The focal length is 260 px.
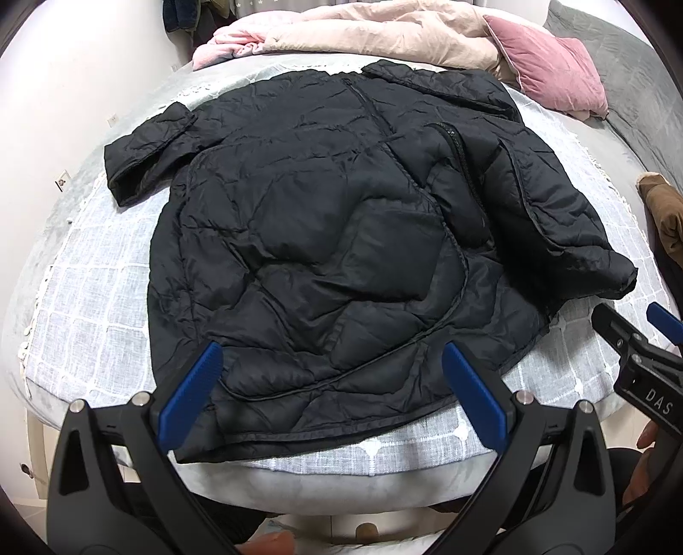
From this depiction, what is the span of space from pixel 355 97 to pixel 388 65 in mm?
192

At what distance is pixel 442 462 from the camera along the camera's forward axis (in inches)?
5.19

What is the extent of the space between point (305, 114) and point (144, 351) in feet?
1.158

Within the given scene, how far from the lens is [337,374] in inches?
6.31

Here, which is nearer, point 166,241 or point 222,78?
point 166,241

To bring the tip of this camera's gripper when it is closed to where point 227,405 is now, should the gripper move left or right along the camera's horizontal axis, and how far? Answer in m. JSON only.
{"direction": "left", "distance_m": 0.067}

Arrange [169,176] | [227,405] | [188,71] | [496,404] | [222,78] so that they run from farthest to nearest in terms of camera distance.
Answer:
[188,71]
[222,78]
[169,176]
[227,405]
[496,404]

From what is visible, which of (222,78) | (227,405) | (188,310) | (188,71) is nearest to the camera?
(227,405)

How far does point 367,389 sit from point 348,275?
0.246 feet

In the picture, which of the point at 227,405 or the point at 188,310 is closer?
the point at 227,405

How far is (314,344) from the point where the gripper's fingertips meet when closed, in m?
0.042

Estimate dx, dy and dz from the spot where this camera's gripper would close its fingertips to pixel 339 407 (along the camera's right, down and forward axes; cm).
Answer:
(0.4, 5.1, 1.9)

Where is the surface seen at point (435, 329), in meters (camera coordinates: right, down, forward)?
(0.070, 0.040, 0.168)

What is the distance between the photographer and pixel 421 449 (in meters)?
0.139

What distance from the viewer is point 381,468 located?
0.438 feet

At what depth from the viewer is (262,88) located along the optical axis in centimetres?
39.3

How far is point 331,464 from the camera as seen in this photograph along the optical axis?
0.136 metres

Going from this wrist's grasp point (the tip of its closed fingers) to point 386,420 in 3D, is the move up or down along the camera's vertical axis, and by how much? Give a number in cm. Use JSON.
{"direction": "down", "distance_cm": 5.9}

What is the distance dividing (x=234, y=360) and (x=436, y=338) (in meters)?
0.135

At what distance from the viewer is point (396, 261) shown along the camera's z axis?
0.566ft

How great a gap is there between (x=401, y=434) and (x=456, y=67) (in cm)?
88.5

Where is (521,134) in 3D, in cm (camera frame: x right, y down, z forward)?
(28.7, -20.8, 28.7)

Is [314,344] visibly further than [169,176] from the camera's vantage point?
No

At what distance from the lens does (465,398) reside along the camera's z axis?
0.276 ft

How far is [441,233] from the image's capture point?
180 mm

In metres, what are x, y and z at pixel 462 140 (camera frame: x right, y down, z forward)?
(0.102, -0.103, 0.172)

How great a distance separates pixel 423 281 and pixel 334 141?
0.192 m
